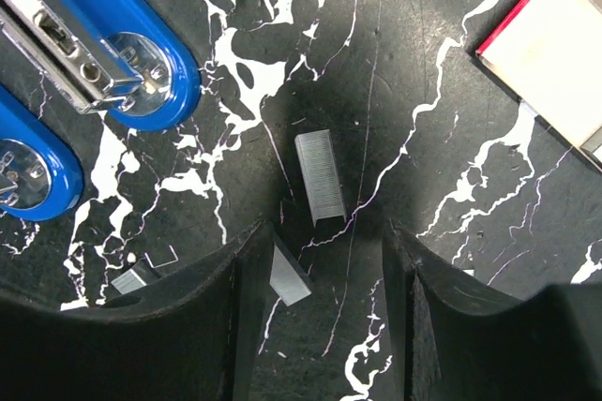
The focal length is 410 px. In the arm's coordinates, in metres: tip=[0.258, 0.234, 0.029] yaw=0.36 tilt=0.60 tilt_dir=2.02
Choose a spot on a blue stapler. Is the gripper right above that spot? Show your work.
Blue stapler: pixel (82, 25)
Spot straight below the gripper: (329, 213)
Error right in the image ≈ -0.069 m
Error up in the image ≈ 0.069 m
Image right, in the arm's axes = (cos(yaw), sin(yaw)) = (cos(0.36), sin(0.36)) = (0.936, 0.352)
Image up, in the arm's axes = (-sin(yaw), cos(yaw)) = (-0.352, 0.936)
Move = error right × image right + error up × image up = -0.069 × (0.936, 0.352) + 0.069 × (-0.352, 0.936) = (-0.089, 0.040) m
Goal = tip + move = (0.258, 0.234) + (-0.089, 0.040) = (0.169, 0.274) m
Length of the move = √((-0.089)² + 0.040²) = 0.098 m
Lined up (within 0.02 m)? 0.098 ≥ 0.02, so no
